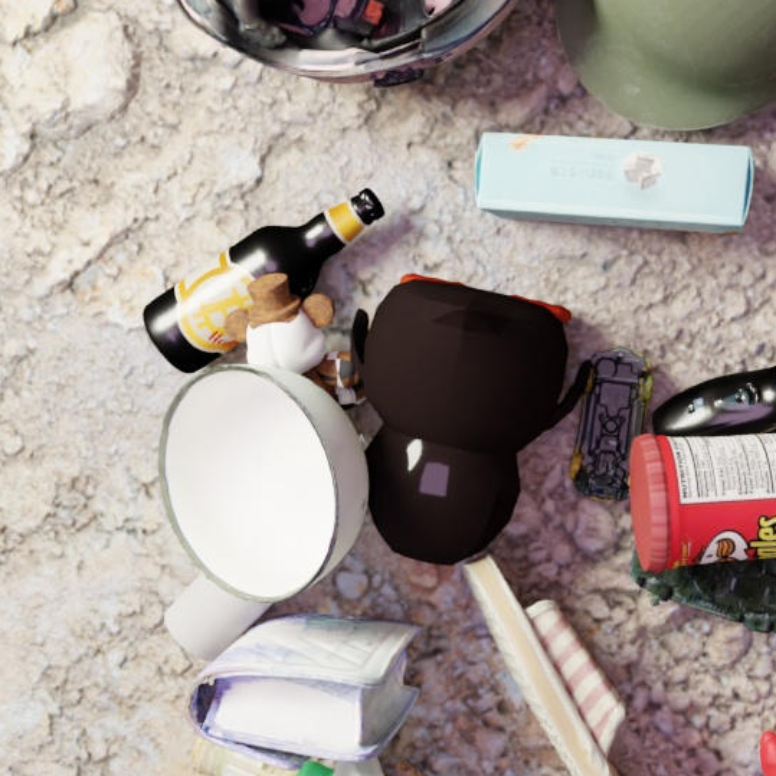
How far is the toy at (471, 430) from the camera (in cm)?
85.6
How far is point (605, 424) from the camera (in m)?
0.877
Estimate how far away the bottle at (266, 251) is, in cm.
91.6
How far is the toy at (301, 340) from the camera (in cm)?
89.6
